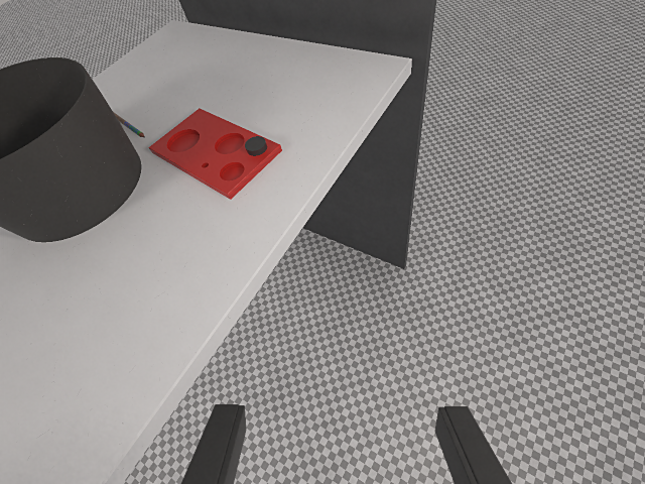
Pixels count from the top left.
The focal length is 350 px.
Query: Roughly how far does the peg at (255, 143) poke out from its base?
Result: about 10 mm
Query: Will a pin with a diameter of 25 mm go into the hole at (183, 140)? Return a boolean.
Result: true
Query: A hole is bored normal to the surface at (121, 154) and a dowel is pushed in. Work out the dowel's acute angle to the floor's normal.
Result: about 84 degrees
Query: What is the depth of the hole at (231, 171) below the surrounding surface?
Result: about 10 mm
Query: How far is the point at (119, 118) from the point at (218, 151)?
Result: about 226 mm
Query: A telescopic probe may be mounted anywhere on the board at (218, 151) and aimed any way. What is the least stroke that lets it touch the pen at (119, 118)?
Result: about 38 mm
